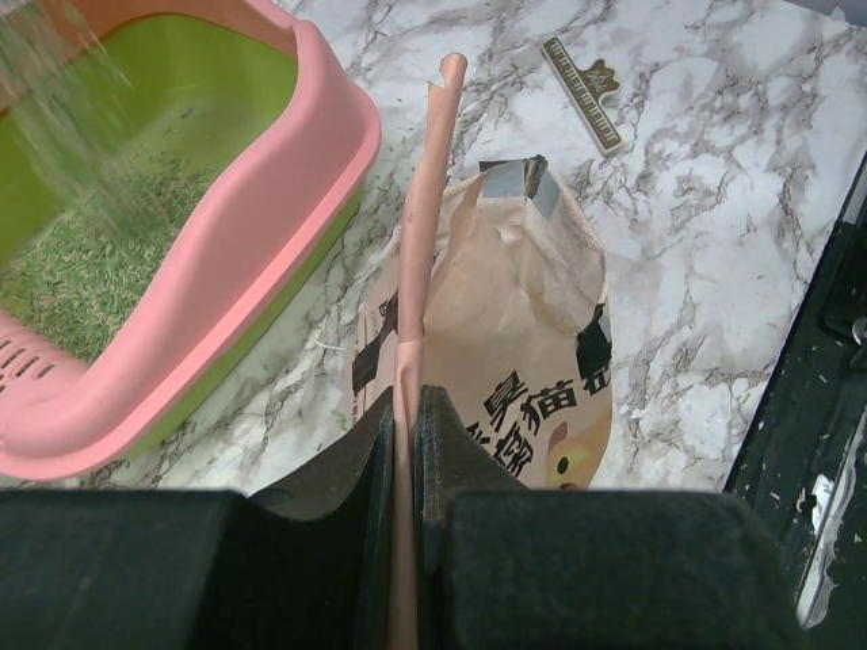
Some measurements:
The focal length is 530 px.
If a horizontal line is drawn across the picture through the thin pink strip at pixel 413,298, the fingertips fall below it.
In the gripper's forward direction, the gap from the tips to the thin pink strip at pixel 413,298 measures 0.9 centimetres.
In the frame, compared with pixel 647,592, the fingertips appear higher.
